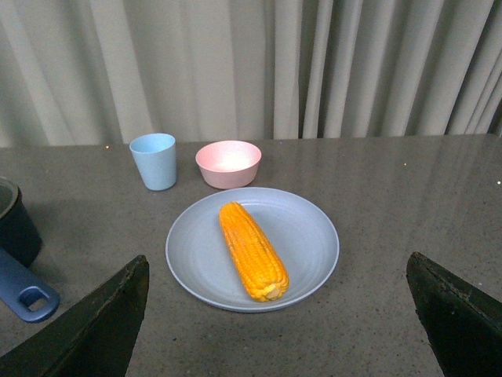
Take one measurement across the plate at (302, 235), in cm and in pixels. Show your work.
Real span ≈ 22.0 cm
Edge pixels: (165, 250), (339, 250)
Span in the image = 339 - 165 = 174 px
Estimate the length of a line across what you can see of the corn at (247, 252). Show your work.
Real span ≈ 4.9 cm
Edge pixels: (233, 260), (269, 242)
Span in the image = √((269 - 233)² + (260 - 242)²) = 40 px
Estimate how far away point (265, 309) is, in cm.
33.0
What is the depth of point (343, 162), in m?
0.65
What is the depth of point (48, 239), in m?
0.46
